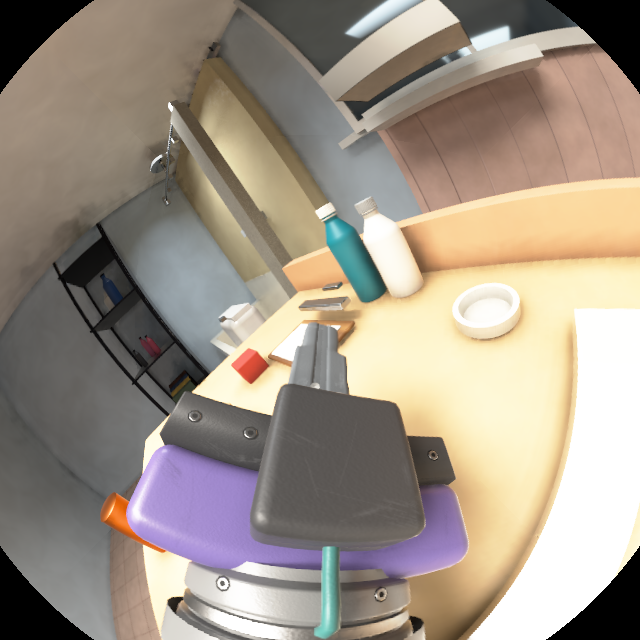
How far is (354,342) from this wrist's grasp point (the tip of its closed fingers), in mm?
185

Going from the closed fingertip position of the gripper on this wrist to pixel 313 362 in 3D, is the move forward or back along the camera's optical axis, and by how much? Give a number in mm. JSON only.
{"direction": "back", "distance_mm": 44}

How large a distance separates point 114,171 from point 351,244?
2520 millimetres

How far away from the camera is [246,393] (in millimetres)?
384

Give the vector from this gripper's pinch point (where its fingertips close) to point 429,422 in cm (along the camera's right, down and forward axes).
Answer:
(9.2, 7.1, 1.2)

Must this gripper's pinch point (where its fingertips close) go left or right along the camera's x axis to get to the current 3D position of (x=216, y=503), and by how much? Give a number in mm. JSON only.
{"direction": "left", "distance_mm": 23}

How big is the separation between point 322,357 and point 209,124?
80.51 inches

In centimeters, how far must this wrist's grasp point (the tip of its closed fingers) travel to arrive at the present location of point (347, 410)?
10.7

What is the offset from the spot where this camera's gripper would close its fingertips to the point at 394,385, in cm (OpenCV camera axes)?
(7.7, 5.2, 7.0)

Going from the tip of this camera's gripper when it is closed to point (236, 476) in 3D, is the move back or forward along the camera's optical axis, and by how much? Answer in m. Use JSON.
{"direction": "back", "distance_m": 0.110}

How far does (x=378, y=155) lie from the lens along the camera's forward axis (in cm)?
92.1

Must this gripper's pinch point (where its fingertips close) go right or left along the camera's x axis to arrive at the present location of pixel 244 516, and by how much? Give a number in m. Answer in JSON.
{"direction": "left", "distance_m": 0.016}

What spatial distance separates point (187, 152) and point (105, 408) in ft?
9.679

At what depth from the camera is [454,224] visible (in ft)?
0.936

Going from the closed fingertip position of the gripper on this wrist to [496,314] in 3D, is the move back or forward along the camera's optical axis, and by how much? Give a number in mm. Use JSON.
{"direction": "forward", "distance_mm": 51}

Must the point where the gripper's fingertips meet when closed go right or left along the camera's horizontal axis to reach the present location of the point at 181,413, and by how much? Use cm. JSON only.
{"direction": "left", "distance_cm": 4.1}

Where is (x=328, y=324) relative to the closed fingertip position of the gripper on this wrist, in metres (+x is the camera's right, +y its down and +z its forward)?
(0.016, -0.007, 0.243)

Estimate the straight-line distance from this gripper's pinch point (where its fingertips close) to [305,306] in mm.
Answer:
287

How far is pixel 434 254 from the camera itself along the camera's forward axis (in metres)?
0.345

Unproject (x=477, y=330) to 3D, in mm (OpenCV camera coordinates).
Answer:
(155, 10, 197)
